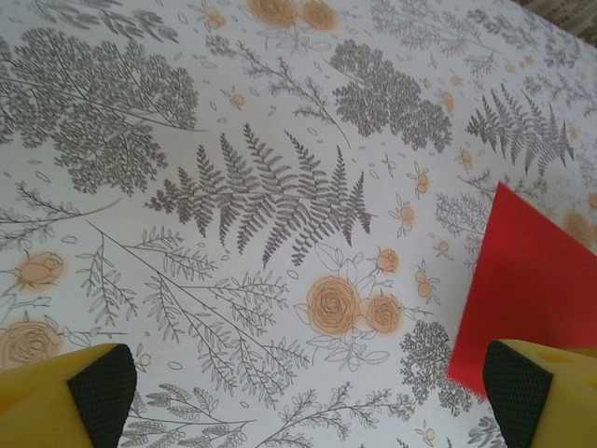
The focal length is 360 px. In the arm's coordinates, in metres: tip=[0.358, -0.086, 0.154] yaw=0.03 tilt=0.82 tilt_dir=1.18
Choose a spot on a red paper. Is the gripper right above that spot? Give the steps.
Red paper: pixel (534, 287)
Going straight down, the gripper lands at: (216, 342)
Error right in the image ~ 0.284 m
Error up in the image ~ 0.040 m
Image right, in the arm's axes = (cos(yaw), sin(yaw)) = (cos(0.03), sin(0.03)) = (1.000, 0.030)
Image up, in the arm's axes = (-sin(yaw), cos(yaw)) = (-0.030, 1.000)
Move = error right * image right + error up * image up = 0.284 * (1.000, 0.030) + 0.040 * (-0.030, 1.000) = (0.283, 0.049) m
New position = tip + move = (0.358, -0.086) + (0.283, 0.049) = (0.641, -0.037) m
Length of the move = sqrt(0.283**2 + 0.049**2) = 0.287 m
Lined up (within 0.02 m)? 0.287 >= 0.02, so no
